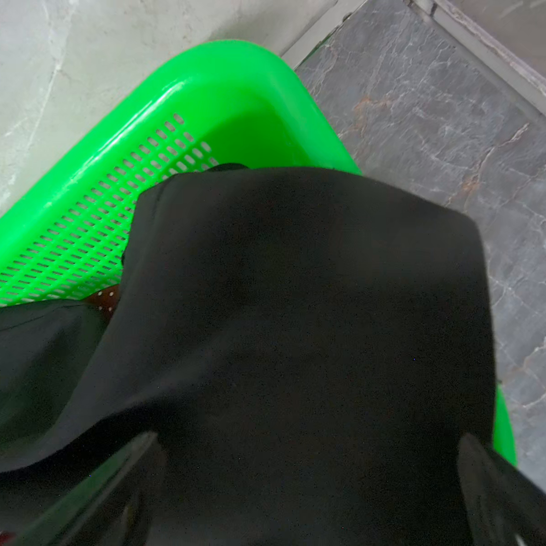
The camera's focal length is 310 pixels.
jaw alignment to the green basket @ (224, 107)	5.5 cm to the left and 8.9 cm up
the green basket camera depth	18.2 cm
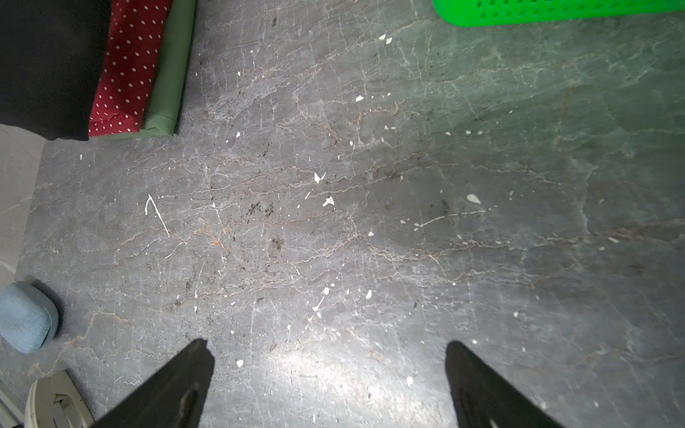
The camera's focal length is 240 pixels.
jaw alignment to the red polka-dot skirt	21.0 cm to the left and 14.3 cm up
the red polka-dot skirt camera depth	25.8 cm
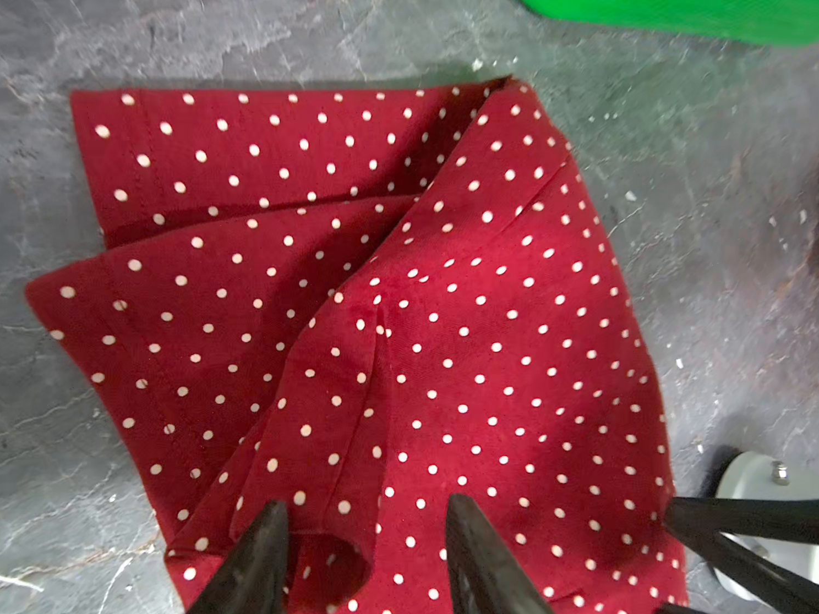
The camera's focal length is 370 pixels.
jaw alignment to the red cloth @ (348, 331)	0.6 cm to the left and 3.1 cm up
the red cloth camera depth	11.7 cm
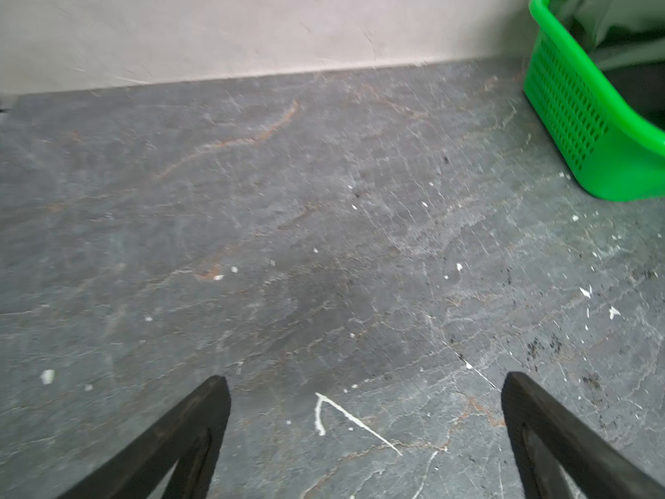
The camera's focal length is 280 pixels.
jaw alignment to the green basket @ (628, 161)	22.7 cm to the right and 3.1 cm up
the green basket camera depth	24.4 cm
